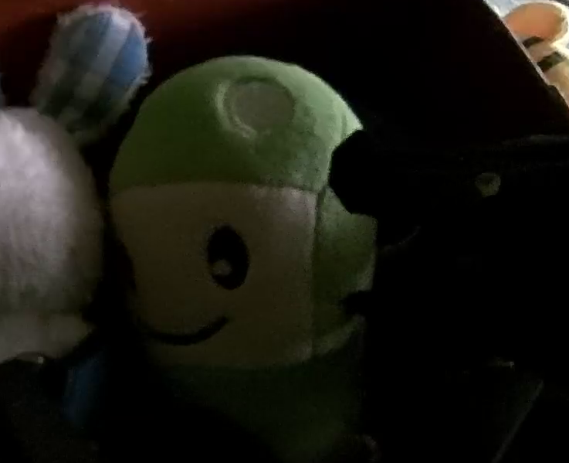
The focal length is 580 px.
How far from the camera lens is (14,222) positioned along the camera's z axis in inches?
4.27

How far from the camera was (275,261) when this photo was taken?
0.392ft

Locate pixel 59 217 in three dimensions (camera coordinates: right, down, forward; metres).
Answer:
(-0.048, -0.003, 0.116)

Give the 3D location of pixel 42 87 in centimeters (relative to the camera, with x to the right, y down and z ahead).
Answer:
(-7.1, -4.2, 15.6)

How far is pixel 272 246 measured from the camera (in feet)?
0.39

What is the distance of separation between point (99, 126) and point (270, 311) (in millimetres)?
78

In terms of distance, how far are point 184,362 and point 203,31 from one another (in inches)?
4.28

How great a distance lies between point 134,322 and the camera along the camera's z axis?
5.11 inches

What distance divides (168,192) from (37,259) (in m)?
0.03

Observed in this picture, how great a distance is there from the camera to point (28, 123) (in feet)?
0.41

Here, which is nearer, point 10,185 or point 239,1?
point 10,185

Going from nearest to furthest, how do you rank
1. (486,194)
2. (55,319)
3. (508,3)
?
(486,194), (55,319), (508,3)

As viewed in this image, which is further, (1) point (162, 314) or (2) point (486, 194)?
(1) point (162, 314)

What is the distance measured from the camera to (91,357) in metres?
0.11

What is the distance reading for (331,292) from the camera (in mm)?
123

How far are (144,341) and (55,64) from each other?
8.4 centimetres

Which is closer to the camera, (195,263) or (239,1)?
(195,263)

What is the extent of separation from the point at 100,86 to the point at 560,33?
18.1 centimetres

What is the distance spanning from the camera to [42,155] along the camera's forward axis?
0.392 feet

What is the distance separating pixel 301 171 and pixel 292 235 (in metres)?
0.01

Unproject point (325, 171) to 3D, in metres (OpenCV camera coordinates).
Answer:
(0.009, -0.013, 0.122)

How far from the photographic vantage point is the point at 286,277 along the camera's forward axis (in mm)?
120

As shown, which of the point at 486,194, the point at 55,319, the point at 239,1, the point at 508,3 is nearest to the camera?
the point at 486,194
